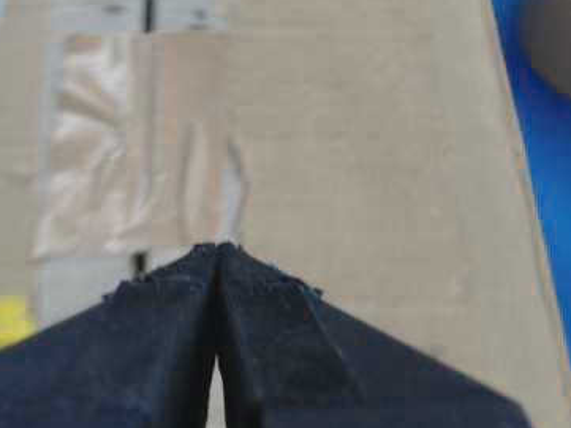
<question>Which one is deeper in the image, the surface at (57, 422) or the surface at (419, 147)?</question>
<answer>the surface at (419, 147)</answer>
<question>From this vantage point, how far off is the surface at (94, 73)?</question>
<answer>10.7 in</answer>
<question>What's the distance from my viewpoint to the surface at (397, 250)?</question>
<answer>9.2 in</answer>
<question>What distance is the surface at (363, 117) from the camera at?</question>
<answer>10.2 in</answer>
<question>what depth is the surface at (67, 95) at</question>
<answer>10.6 in</answer>
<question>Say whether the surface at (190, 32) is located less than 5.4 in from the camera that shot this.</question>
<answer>no</answer>
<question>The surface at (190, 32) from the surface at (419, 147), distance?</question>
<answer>2.8 in</answer>
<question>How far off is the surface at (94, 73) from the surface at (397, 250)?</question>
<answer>3.9 in</answer>
